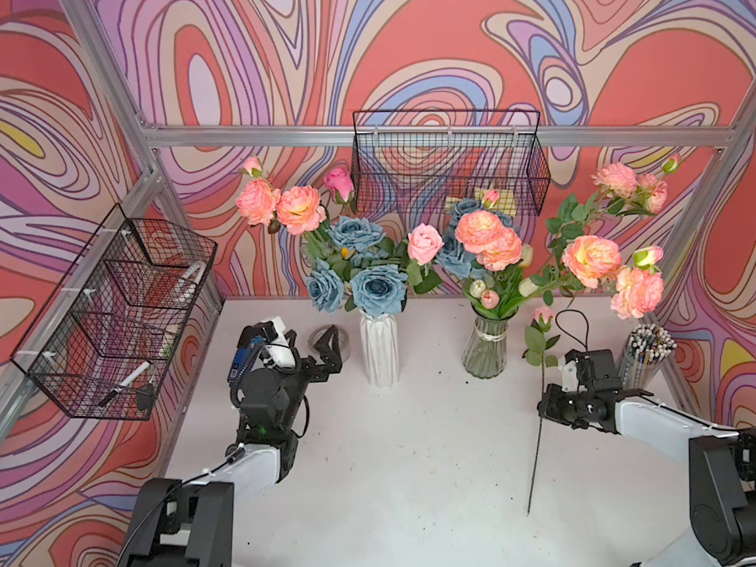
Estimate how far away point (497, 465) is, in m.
0.93
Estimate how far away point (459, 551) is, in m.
0.82
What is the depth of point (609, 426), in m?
0.70
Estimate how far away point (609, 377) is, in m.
0.76
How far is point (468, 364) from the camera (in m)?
1.07
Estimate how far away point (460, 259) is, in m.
0.79
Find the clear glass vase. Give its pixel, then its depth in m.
(485, 354), 1.020 m
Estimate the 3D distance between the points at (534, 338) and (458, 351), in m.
0.19
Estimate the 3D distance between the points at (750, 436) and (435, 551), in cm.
55.4
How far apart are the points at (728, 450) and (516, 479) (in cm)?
47.1
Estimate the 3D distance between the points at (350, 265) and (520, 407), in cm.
51.3
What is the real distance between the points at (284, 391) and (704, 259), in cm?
98.4
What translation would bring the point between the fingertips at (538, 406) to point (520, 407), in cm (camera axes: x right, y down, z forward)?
-2.6, 1.0, 5.2
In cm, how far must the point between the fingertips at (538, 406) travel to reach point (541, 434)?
6.4
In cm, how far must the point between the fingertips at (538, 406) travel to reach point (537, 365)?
9.6
